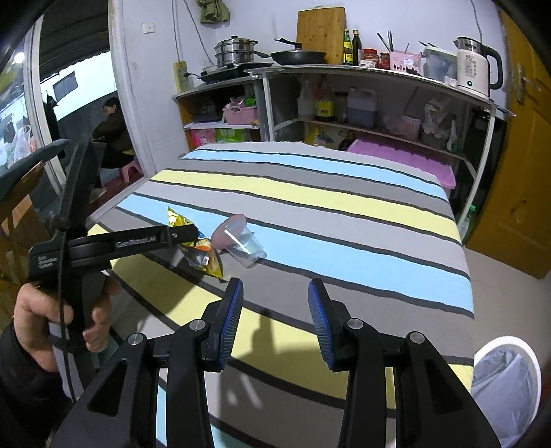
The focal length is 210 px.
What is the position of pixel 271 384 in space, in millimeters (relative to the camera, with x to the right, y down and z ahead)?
(-1, 110, 123)

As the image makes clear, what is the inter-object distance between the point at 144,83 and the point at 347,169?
1.349 metres

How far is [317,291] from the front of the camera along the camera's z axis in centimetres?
10.4

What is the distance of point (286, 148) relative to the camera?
418mm

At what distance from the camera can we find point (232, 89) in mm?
1063

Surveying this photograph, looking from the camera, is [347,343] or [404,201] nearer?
[347,343]

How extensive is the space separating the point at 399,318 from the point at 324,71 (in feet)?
3.245

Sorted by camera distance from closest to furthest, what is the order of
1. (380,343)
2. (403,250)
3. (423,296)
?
(380,343)
(423,296)
(403,250)

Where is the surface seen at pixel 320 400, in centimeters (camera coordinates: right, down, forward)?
(3.2, 11.7, 11.0)

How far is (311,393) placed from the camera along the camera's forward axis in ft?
0.378

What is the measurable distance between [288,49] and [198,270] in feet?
4.662

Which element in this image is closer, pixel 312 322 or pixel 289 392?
pixel 289 392

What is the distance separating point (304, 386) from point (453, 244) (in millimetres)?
233

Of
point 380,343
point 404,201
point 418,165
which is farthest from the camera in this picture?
point 418,165

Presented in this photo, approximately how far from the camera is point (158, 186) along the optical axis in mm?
377

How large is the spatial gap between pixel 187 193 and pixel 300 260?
233mm

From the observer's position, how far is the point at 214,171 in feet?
1.266

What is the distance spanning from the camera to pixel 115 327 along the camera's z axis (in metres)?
0.157

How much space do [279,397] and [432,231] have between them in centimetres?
24.7

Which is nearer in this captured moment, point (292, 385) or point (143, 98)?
point (292, 385)

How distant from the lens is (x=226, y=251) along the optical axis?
228 millimetres

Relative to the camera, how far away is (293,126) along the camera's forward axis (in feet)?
3.766

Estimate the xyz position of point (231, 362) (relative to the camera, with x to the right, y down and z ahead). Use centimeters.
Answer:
(-3.2, 10.1, 13.8)
